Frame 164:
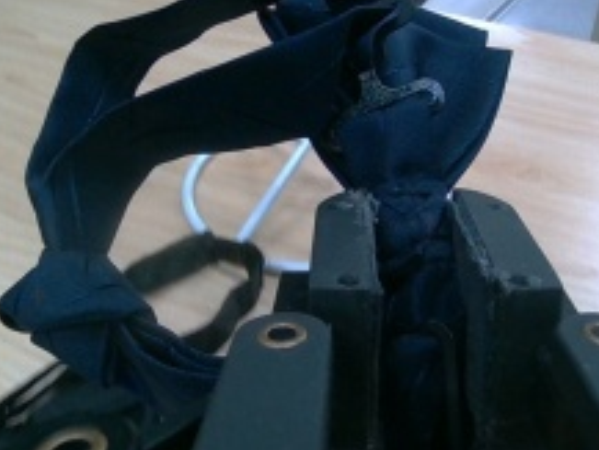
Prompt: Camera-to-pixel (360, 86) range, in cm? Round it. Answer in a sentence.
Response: From the viewpoint of this photo, pixel (360, 86) is 13 centimetres away.

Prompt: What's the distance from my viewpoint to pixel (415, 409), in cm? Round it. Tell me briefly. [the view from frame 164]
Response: Along the camera's viewing axis, pixel (415, 409) is 9 centimetres out.

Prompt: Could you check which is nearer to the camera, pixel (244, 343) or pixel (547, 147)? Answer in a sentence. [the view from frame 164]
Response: When pixel (244, 343) and pixel (547, 147) are compared by distance to the camera, the closer is pixel (244, 343).

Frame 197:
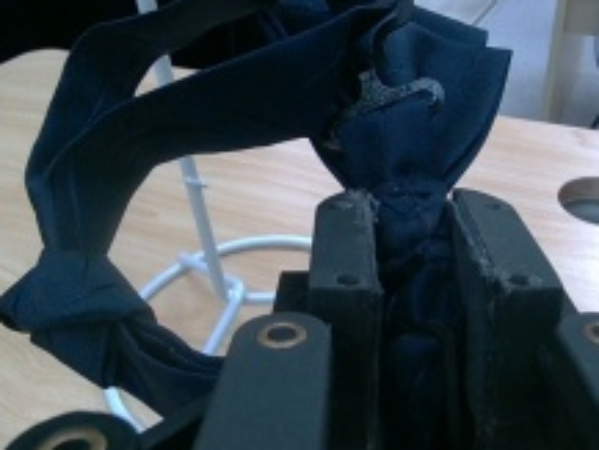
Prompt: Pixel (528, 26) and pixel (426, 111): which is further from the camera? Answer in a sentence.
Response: From the camera's viewpoint, the farther of pixel (528, 26) and pixel (426, 111) is pixel (528, 26).

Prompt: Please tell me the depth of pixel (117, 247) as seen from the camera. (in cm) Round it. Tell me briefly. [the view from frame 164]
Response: In camera coordinates, pixel (117, 247) has a depth of 29 centimetres.

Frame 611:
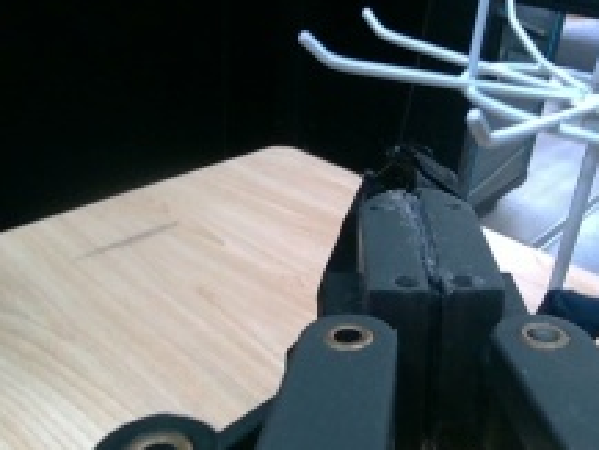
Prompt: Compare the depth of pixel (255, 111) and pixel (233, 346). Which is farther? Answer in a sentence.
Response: Comparing how far pixel (255, 111) and pixel (233, 346) are from the camera, the farther is pixel (255, 111).

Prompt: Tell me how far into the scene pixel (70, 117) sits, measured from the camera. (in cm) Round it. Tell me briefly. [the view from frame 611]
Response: Pixel (70, 117) appears at a camera distance of 118 centimetres.

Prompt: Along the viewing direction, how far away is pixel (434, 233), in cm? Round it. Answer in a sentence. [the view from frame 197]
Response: From where the picture was taken, pixel (434, 233) is about 10 centimetres away.

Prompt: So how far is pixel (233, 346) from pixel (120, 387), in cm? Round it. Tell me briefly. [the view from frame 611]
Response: The 3D distance between pixel (233, 346) and pixel (120, 387) comes to 7 centimetres.

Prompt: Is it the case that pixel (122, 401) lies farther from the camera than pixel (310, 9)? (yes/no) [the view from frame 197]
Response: Yes

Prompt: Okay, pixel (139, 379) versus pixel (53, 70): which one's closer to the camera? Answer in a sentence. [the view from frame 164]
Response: Weighing pixel (139, 379) against pixel (53, 70) for camera distance, the nearer is pixel (139, 379).

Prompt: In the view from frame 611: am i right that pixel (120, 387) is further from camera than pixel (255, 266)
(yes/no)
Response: No

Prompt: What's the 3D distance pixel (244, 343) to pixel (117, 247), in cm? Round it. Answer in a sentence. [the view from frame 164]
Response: A string stretched from pixel (244, 343) to pixel (117, 247) would measure 23 centimetres.

